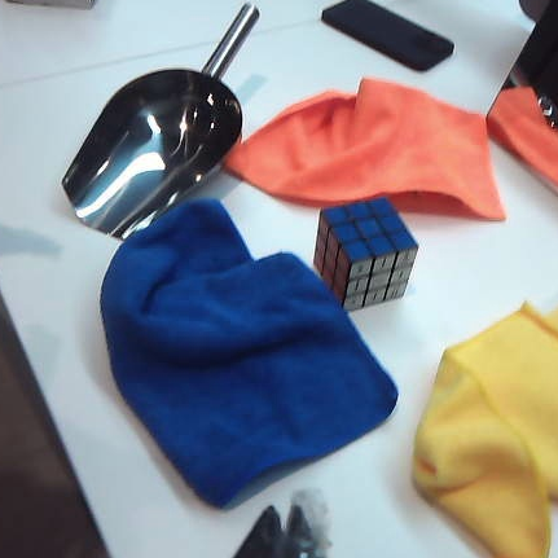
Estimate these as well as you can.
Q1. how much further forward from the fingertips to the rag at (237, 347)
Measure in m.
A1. approximately 0.248 meters

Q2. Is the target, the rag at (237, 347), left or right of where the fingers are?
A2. left

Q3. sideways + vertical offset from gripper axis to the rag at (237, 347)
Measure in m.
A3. left 0.065 meters, down 0.156 meters

